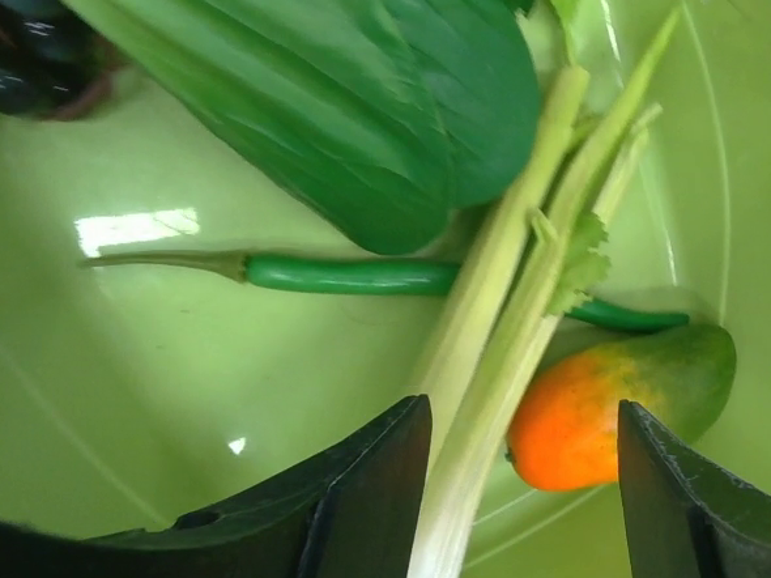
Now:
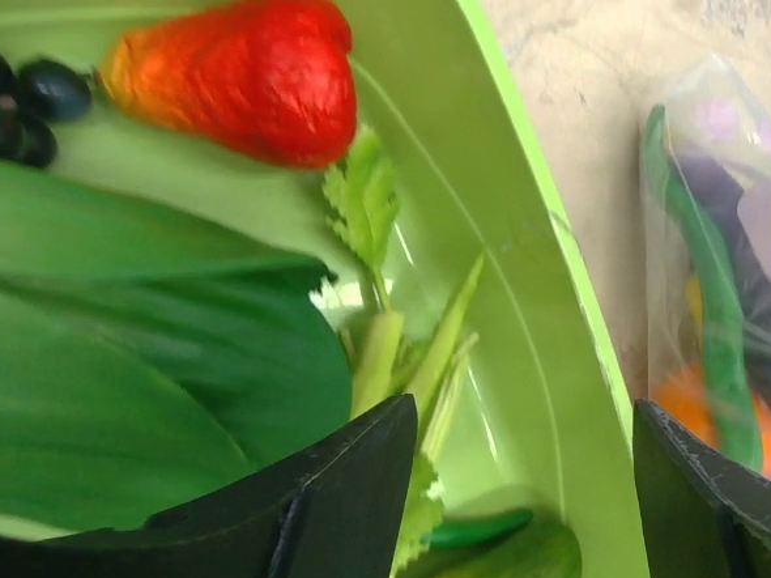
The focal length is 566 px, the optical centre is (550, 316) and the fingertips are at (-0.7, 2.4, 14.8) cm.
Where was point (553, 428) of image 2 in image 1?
[726, 235]
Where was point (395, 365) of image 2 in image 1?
[575, 121]
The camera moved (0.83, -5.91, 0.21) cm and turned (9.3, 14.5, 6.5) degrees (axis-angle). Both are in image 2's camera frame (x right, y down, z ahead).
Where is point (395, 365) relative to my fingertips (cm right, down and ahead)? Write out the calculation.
Same point in image 1: (575, 121)
Lens distortion: small
Without the rotation = (575, 121) rotated by (-9.3, -14.5, -6.5) degrees = (415, 222)
Parallax in y = 222 - 365 = -143 px
Pixels from centre = 222 - 316 = -94 px
Depth = (focal length * move down - pixels from centre * move ahead) / parallax = (566 * (-5.91) - (-94) * 0.21) / (-143) = (-3345.06 - (-19.74)) / (-143) = -3325.32 / (-143) = 23.3 cm
Right of the camera = (x - centre x) * depth / focal length = (395 - 550) * 23.3 / 566 = -6.4 cm
Down from the camera = (y - centre y) * depth / focal length = (365 - 316) * 23.3 / 566 = 2.0 cm
From the fingertips = (right, down, depth) - fingertips = (-6.4, 2.0, 23.3) - (-0.7, 2.4, 14.8) = (-5.7, -0.4, 8.5) cm
Between the fingers? no
